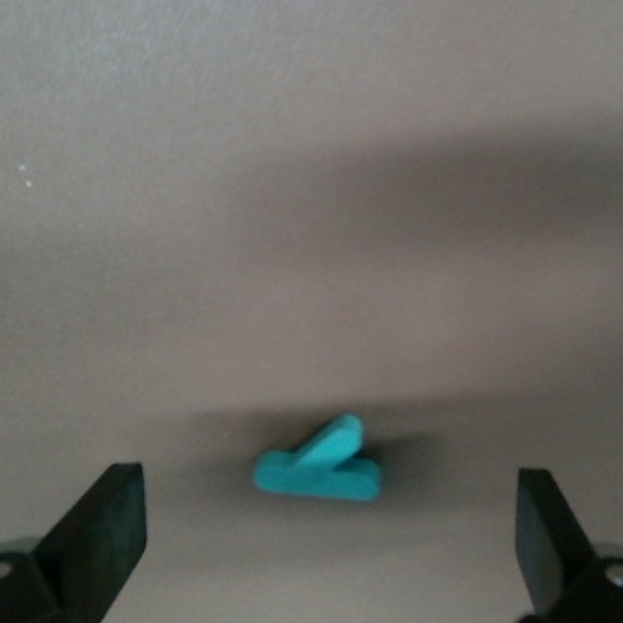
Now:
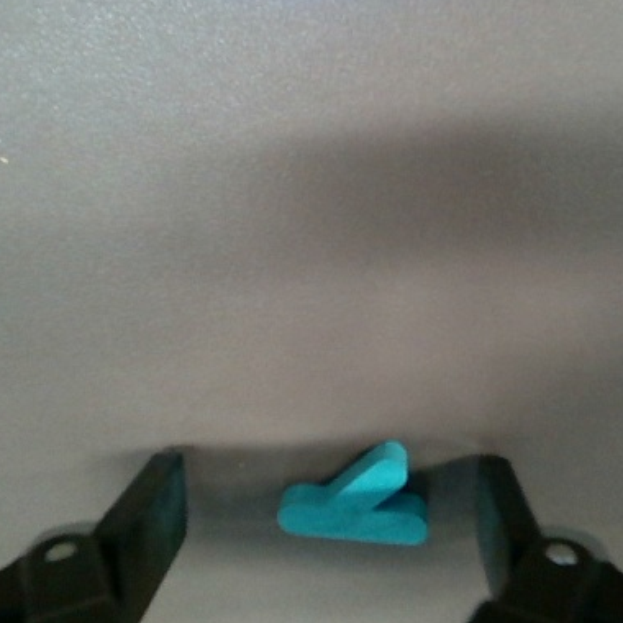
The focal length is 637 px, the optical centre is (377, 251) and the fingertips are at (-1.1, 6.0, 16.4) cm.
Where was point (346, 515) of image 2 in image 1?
[309, 475]
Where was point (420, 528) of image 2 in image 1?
[372, 486]
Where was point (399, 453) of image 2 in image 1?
[355, 424]
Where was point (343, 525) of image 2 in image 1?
[307, 483]
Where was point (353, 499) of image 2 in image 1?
[315, 462]
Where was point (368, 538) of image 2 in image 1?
[328, 494]
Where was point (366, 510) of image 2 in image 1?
[326, 471]
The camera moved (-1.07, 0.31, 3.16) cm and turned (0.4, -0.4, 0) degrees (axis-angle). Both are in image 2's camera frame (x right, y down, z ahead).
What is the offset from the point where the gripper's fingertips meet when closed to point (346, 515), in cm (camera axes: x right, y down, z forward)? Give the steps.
In image 1: (309, 475)
Lens distortion: small
Corrected for the turn = (309, 475) rotated by (-0.4, 0.4, 0) degrees = (313, 480)
Parallax in y = 480 - 515 = -35 px
Pixels from centre = 480 - 251 = 229 px
Depth = (focal length · move down - pixels from centre · move ahead) / parallax = (637 · 0.31 - 229 · 3.16) / (-35) = (197.47 - 723.64) / (-35) = -526.17 / (-35) = 15.0 cm
Right of the camera = (x - centre x) · depth / focal length = (346 - 377) · 15.0 / 637 = -0.7 cm
Down from the camera = (y - centre y) · depth / focal length = (515 - 251) · 15.0 / 637 = 6.2 cm
Offset = (right, down, depth) - fingertips = (-0.7, 6.2, 15.0) - (-1.1, 6.0, 16.4) = (0.4, 0.2, -1.4) cm
If I closed now, would that point be between the fingertips? yes
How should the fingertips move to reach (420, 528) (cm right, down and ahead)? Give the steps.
In image 1: (372, 486)
Lens distortion: small
Corrected for the turn = (372, 486) rotated by (-0.4, 0.4, 0) degrees = (376, 491)
Parallax in x = 376 - 420 = -44 px
Pixels from centre = 376 - 377 = -1 px
Depth = (focal length · move right - pixels from centre · move ahead) / parallax = (637 · (-1.07) - (-1) · 3.16) / (-44) = (-681.59 - (-3.16)) / (-44) = -678.43 / (-44) = 15.4 cm
Right of the camera = (x - centre x) · depth / focal length = (420 - 377) · 15.4 / 637 = 1.0 cm
Down from the camera = (y - centre y) · depth / focal length = (528 - 251) · 15.4 / 637 = 6.7 cm
Offset = (right, down, depth) - fingertips = (1.0, 6.7, 15.4) - (-1.1, 6.0, 16.4) = (2.1, 0.7, -1.0) cm
If I closed now, would that point be between the fingertips? maybe
